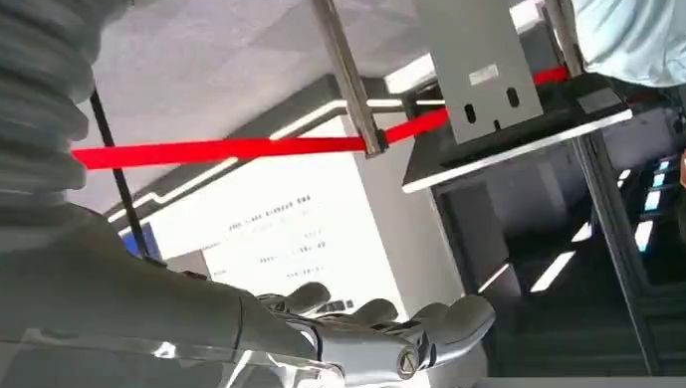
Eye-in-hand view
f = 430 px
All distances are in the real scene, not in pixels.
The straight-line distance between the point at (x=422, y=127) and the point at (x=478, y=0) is 0.4 m.
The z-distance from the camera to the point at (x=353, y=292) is 3.4 m.
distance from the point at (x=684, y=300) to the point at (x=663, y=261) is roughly 0.3 m
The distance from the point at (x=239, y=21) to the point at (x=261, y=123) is 1.5 m.
